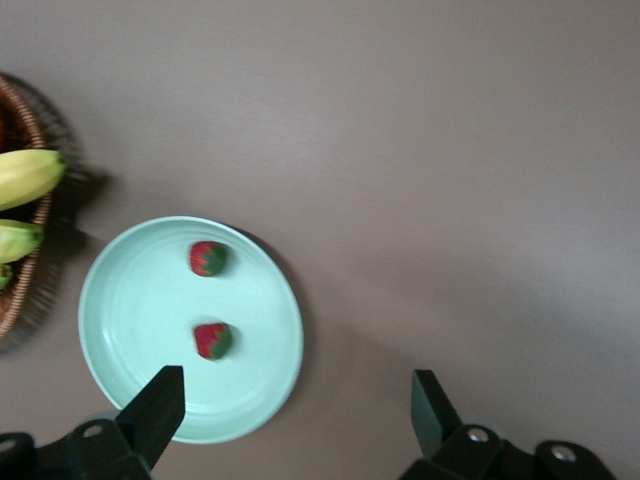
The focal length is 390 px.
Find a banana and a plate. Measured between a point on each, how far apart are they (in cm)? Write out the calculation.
Banana: at (26, 176), depth ≈ 28.7 cm
Plate: at (135, 300), depth ≈ 35.2 cm
Offset across the image ≈ 11.4 cm
Depth offset = 35.2 - 28.7 = 6.5 cm
Straight-line distance = √(offset across the image² + depth offset²) = √(11.4² + 6.5²) = 13.1 cm
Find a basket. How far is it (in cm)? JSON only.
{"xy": [20, 290], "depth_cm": 33.3}
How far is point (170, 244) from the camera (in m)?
0.339
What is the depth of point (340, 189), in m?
0.321
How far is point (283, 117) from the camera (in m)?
0.320
